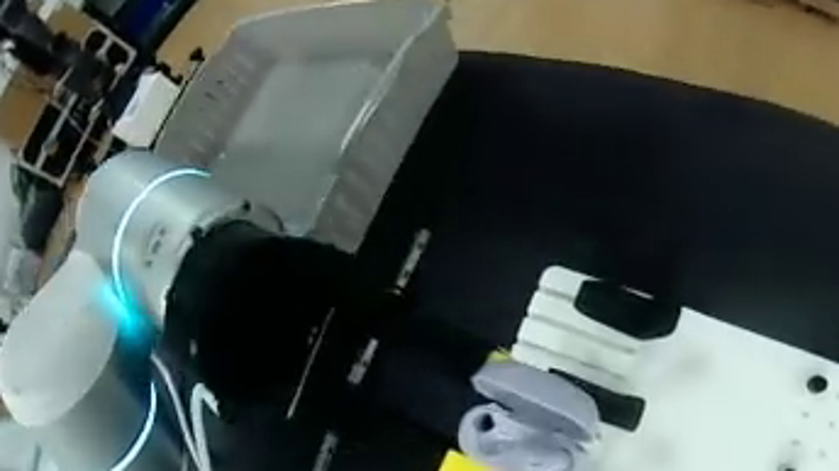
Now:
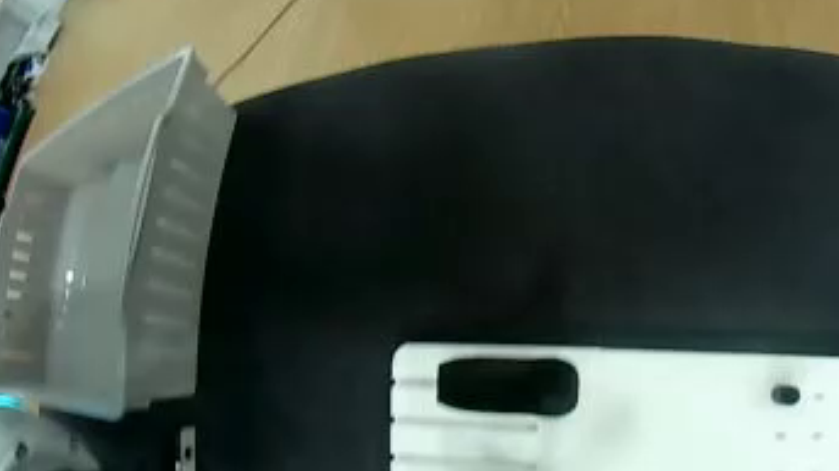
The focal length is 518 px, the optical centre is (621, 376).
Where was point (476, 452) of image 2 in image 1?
[582, 356]
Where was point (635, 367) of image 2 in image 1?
[715, 330]
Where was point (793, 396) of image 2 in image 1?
[822, 388]
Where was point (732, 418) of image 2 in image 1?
[773, 389]
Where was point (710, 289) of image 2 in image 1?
[784, 297]
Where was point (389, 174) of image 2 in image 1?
[577, 146]
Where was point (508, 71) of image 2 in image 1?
[684, 104]
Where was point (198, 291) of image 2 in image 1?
[390, 177]
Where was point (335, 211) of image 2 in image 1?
[528, 158]
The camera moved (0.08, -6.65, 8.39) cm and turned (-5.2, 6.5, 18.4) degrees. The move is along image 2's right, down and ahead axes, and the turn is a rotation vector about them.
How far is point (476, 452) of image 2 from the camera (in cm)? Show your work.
In image 1: (582, 356)
Lens distortion: small
Corrected for the turn = (582, 356) rotated by (5.2, -6.5, -18.4) degrees = (511, 332)
Parallax in y = 332 − 452 = -120 px
Pixels from centre = 332 − 376 = -44 px
Depth = (focal length × move down − pixels from centre × move ahead) ÷ parallax = (518 × (-6.65) − (-44) × 8.39) ÷ (-120) = (-3444.7 − (-369.16)) ÷ (-120) = -3075.54 ÷ (-120) = 25.6 cm
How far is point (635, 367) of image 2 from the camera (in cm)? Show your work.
In image 1: (715, 330)
Lens distortion: small
Corrected for the turn = (715, 330) rotated by (5.2, -6.5, -18.4) degrees = (630, 266)
Parallax in y = 266 − 367 = -101 px
Pixels from centre = 266 − 376 = -110 px
Depth = (focal length × move down − pixels from centre × move ahead) ÷ parallax = (518 × (-6.65) − (-110) × 8.39) ÷ (-101) = (-3444.7 − (-922.9)) ÷ (-101) = -2521.8 ÷ (-101) = 25.0 cm
